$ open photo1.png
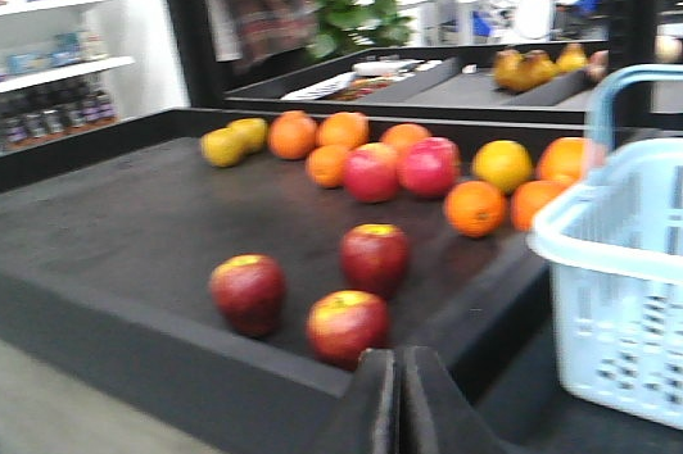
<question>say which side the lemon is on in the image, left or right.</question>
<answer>left</answer>
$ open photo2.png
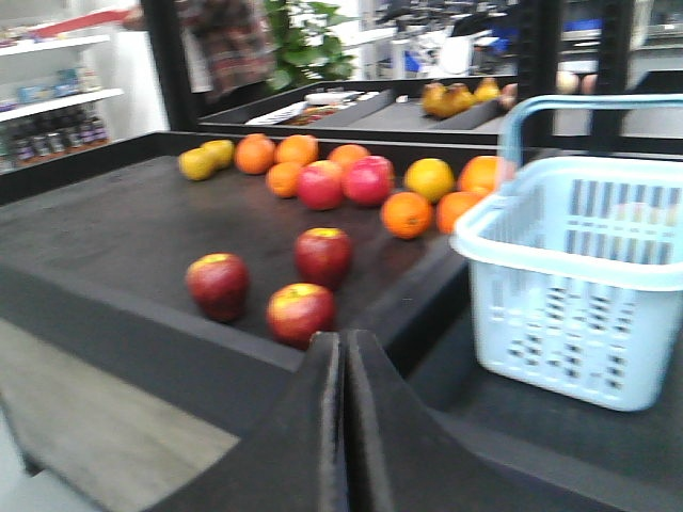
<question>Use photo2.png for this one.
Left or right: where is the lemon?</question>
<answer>left</answer>
